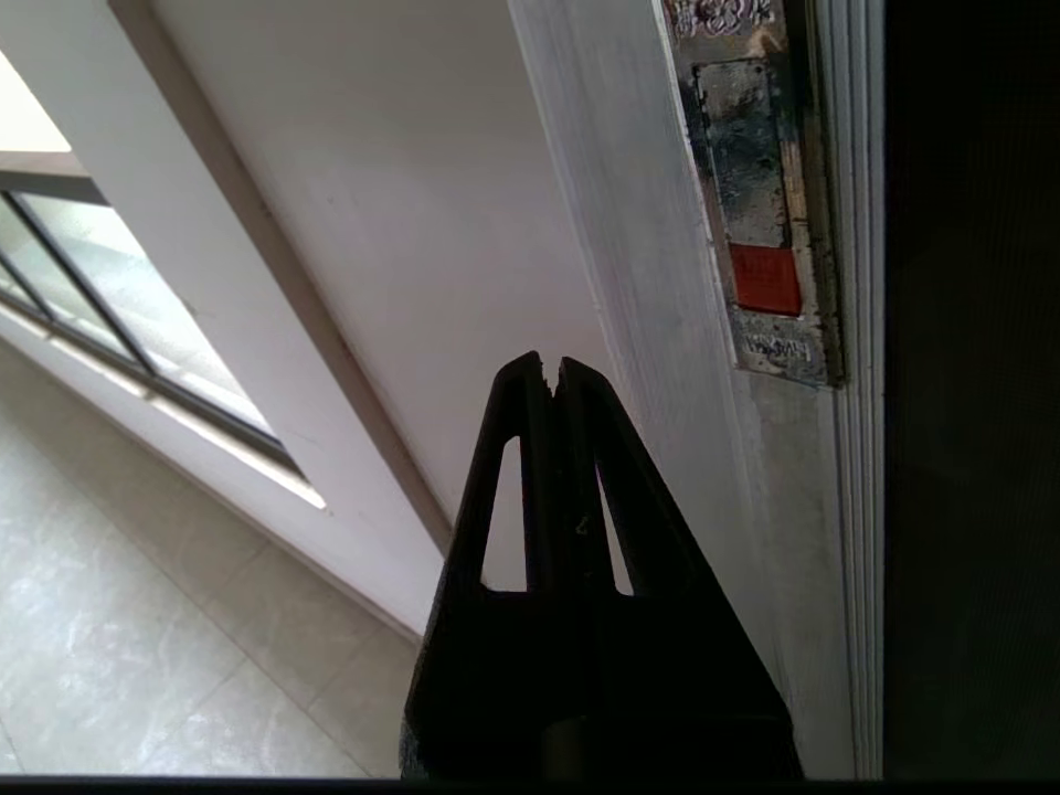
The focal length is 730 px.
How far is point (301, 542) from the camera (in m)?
1.99
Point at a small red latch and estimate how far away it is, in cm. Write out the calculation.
Location: (764, 266)
Opposite edges: (734, 279), (797, 279)
Size in the image = 797 − 734 = 63 px
True size ≈ 1.1 cm
Distance from the camera = focal length × true size ÷ size in the image = 730 × 1.1 ÷ 63 = 12.7 cm
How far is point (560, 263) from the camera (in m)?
0.53
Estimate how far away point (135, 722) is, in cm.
196.2
